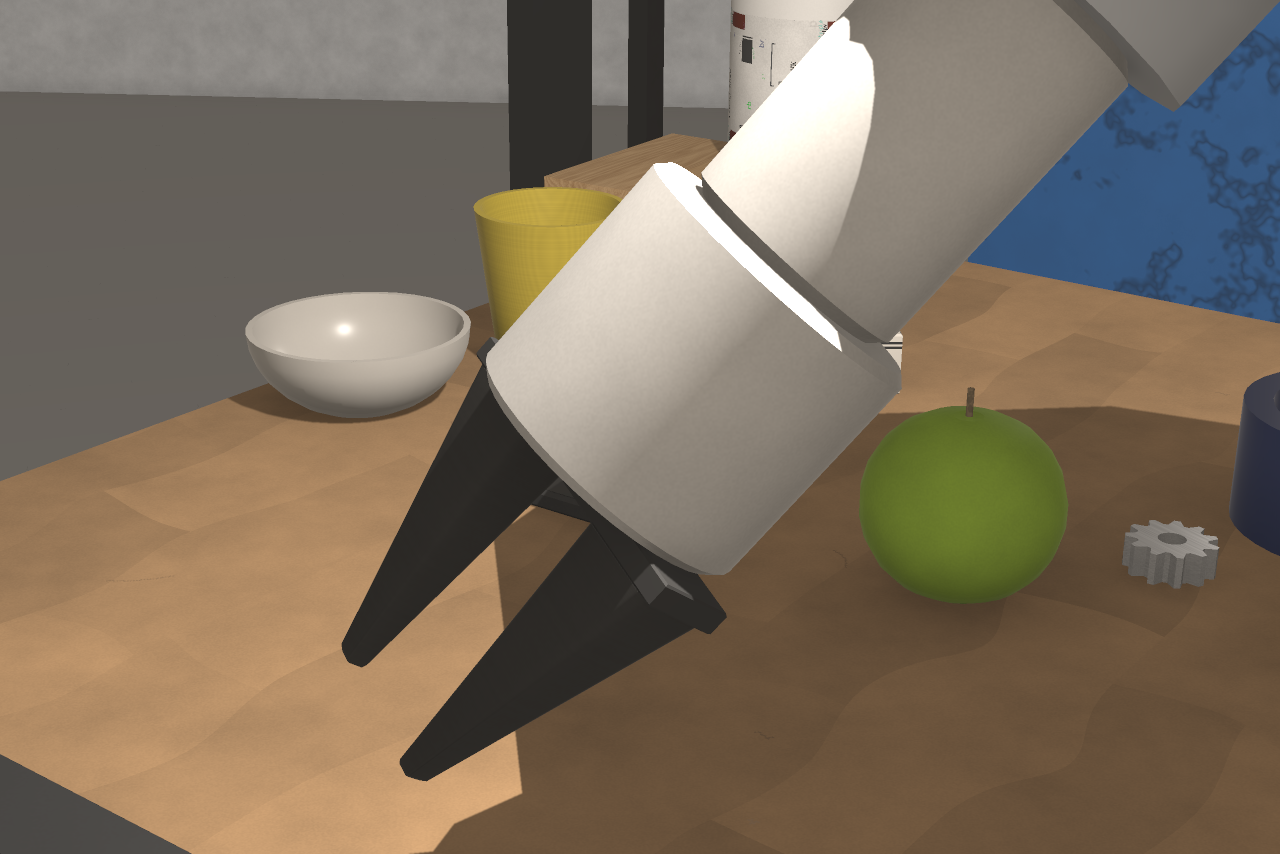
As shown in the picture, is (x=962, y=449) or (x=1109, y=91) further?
(x=962, y=449)

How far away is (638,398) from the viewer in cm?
37.5

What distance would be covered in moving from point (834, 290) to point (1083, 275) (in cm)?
108.7

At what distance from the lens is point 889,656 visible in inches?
25.31

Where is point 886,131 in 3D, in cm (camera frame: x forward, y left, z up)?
(37.0, -4.8, 5.7)

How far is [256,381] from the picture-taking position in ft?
8.749

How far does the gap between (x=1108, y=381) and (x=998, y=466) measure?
27.1cm

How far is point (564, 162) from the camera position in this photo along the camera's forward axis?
2436 millimetres

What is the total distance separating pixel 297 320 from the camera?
88.3 centimetres

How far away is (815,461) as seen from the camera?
0.392 m

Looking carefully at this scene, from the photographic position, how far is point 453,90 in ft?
14.445

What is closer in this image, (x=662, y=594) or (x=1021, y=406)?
(x=662, y=594)

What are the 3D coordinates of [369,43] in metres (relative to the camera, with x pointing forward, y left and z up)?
(4.377, 0.619, 0.877)

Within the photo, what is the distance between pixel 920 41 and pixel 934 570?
31.3 centimetres

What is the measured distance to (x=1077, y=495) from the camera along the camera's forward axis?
77.1 centimetres

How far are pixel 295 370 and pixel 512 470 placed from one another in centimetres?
40.6

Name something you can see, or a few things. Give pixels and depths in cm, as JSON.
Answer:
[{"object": "gear", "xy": [1170, 553], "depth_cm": 69.3}]

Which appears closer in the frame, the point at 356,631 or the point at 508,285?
the point at 356,631
